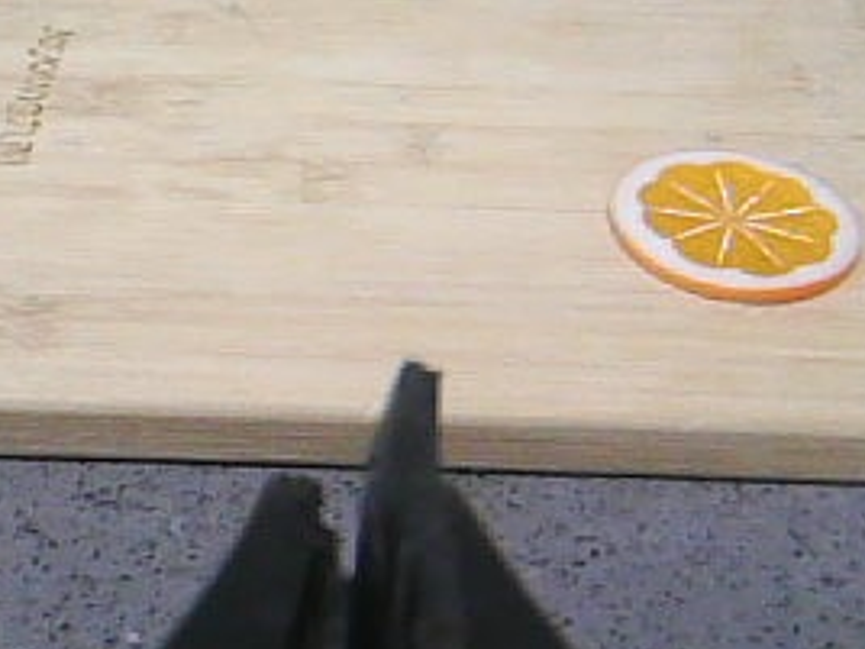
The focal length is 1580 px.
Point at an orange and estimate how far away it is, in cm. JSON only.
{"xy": [737, 227], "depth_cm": 37.3}
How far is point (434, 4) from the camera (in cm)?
46.5
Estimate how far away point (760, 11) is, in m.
0.465
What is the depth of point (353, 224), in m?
0.377
